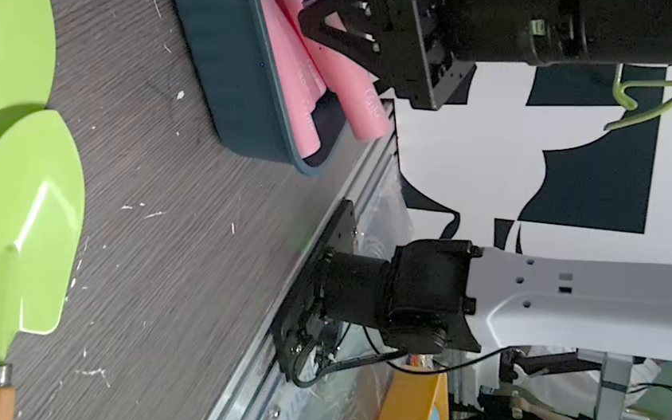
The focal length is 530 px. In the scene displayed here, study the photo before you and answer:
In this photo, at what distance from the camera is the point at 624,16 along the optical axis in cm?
25.2

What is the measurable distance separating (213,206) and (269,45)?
0.126 m

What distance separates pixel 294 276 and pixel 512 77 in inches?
15.64

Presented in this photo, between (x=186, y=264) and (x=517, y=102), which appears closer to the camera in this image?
(x=186, y=264)

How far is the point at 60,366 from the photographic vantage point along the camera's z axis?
9.74 inches

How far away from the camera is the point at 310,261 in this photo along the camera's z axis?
1.785ft

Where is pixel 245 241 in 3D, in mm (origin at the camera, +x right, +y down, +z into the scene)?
(-73, 23, 423)

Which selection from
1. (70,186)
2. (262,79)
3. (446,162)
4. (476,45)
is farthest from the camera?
(446,162)

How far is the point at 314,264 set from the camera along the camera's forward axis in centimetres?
54.7

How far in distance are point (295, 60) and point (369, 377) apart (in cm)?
50.7

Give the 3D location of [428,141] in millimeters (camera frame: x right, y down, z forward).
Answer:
(119, -93, 820)

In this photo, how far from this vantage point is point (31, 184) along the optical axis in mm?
209

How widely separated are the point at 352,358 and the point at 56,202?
481 mm

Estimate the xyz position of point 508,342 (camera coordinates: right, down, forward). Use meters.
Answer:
(0.123, 0.094, 0.480)

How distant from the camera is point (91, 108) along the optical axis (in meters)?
0.249

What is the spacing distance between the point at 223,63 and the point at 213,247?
0.129m

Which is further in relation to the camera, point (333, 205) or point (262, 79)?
point (333, 205)

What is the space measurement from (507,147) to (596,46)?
539 mm

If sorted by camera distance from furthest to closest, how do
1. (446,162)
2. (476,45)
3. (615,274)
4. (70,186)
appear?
(446,162)
(615,274)
(476,45)
(70,186)

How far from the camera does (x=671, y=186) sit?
76.7cm

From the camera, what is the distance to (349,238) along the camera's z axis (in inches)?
24.64

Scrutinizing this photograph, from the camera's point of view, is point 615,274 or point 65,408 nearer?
point 65,408

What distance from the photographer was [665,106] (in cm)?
70.4
